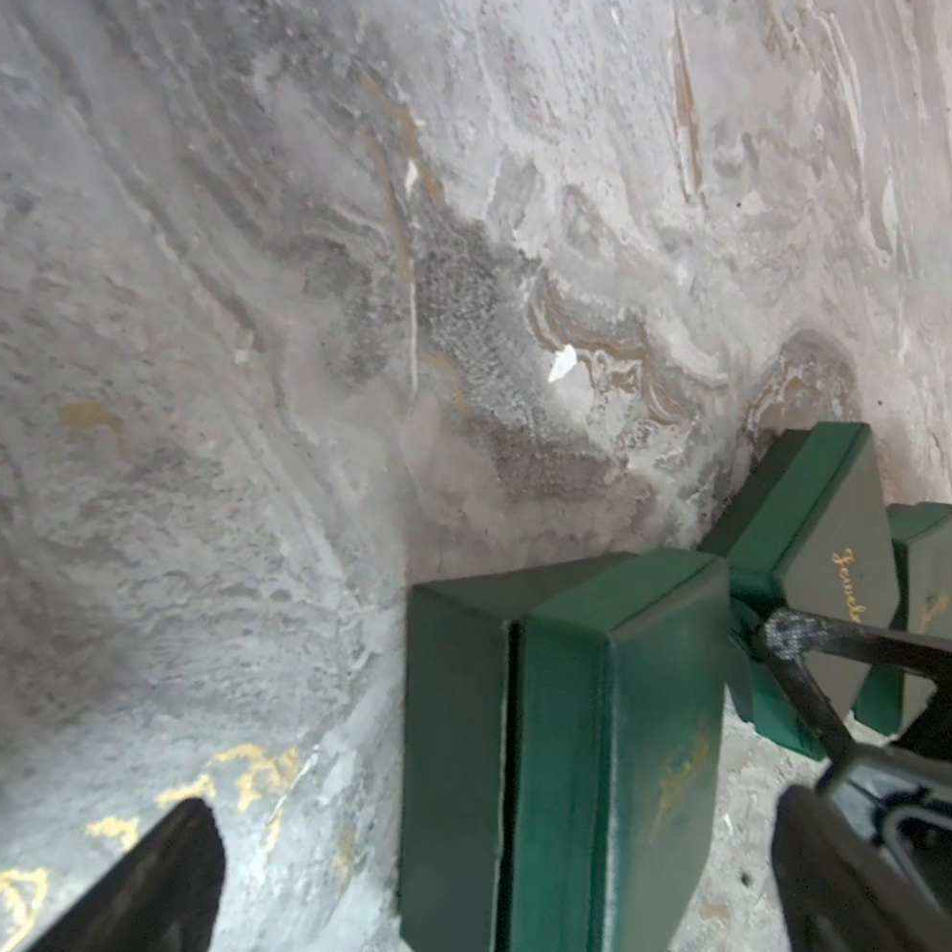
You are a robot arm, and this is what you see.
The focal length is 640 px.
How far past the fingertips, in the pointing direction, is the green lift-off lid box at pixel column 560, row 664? around 29 mm
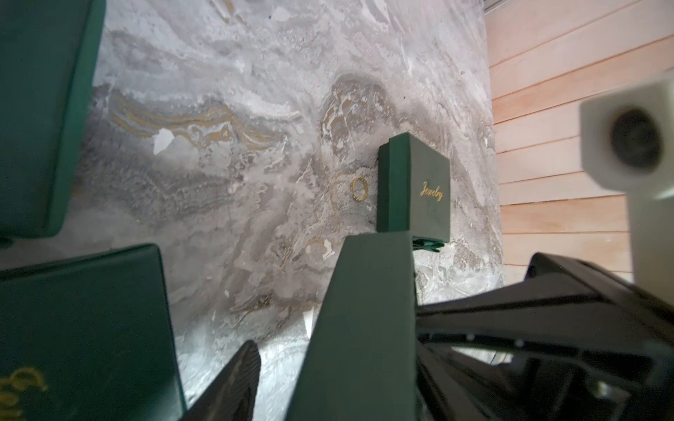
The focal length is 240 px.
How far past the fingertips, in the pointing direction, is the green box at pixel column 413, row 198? around 120 mm
